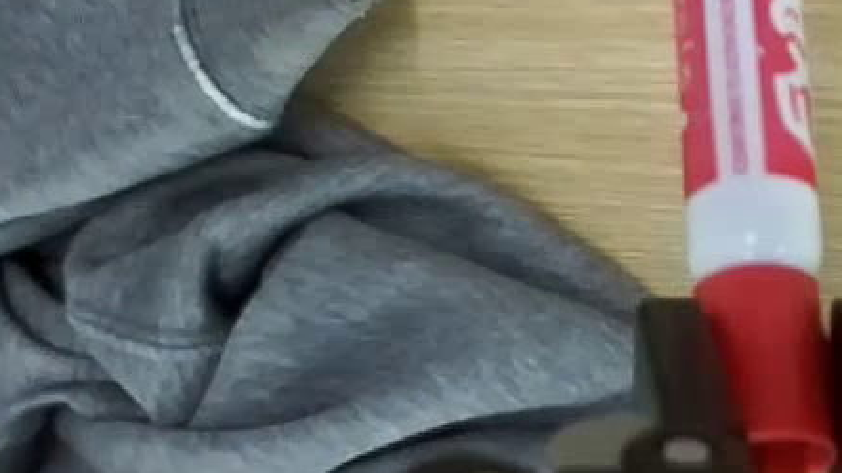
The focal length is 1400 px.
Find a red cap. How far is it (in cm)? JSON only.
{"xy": [757, 300], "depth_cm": 16.7}
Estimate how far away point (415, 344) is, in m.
0.33
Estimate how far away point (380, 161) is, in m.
0.34
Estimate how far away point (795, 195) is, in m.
0.17
